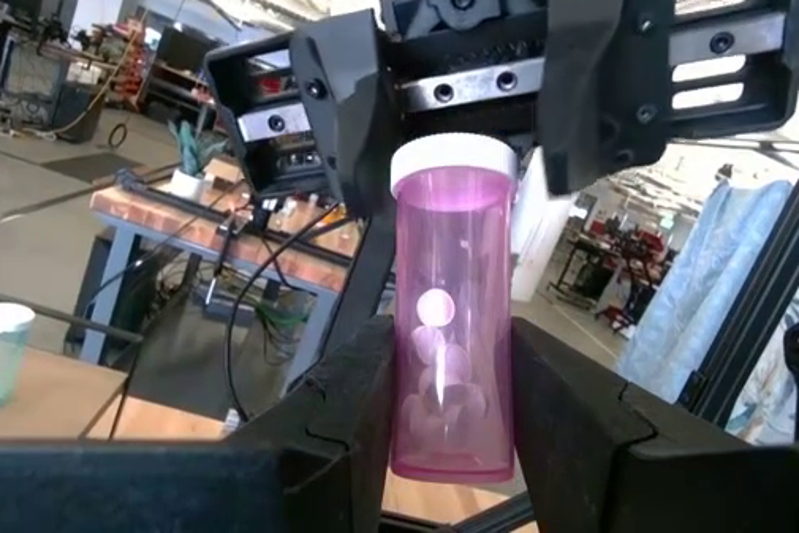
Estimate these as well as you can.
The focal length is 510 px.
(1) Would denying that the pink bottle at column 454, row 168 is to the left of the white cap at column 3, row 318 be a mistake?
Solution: No
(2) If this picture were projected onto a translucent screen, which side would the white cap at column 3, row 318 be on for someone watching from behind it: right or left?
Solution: Right
